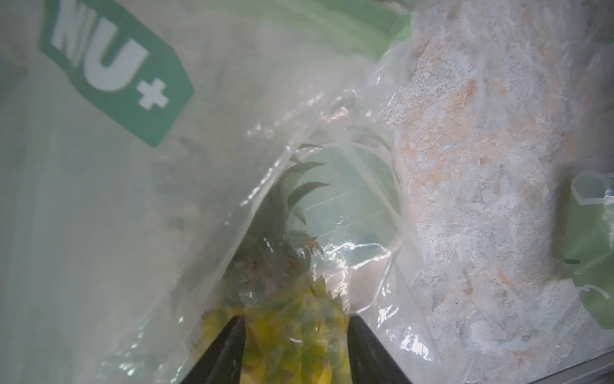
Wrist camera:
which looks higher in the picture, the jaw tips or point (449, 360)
the jaw tips
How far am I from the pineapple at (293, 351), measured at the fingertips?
1.4 cm
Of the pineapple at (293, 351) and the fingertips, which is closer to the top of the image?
the fingertips
